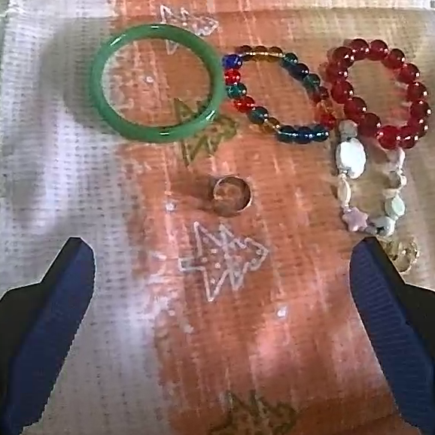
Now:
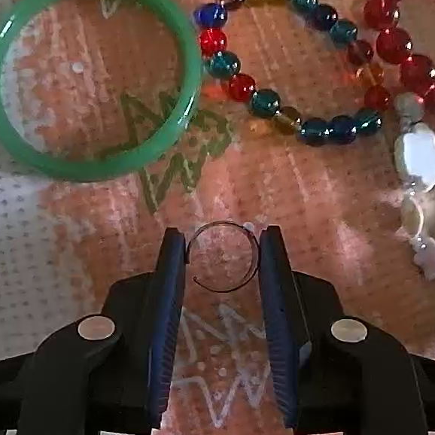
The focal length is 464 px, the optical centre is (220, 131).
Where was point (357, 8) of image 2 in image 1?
[322, 68]
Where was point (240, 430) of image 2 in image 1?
[224, 305]
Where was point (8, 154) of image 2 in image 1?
[102, 121]
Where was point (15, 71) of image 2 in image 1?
[109, 74]
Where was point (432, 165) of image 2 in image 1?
[358, 164]
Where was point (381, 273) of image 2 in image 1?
[320, 221]
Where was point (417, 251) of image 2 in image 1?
[345, 213]
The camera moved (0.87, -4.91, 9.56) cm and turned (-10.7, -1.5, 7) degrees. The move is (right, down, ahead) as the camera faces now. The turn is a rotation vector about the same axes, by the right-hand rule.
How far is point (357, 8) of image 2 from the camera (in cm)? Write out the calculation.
Same point in image 1: (322, 68)
Lens distortion: too large to triangulate
Depth by eye: about 16.3 cm
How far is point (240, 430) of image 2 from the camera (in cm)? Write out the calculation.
Same point in image 1: (224, 305)
Lens distortion: too large to triangulate
Depth by eye: about 11.8 cm
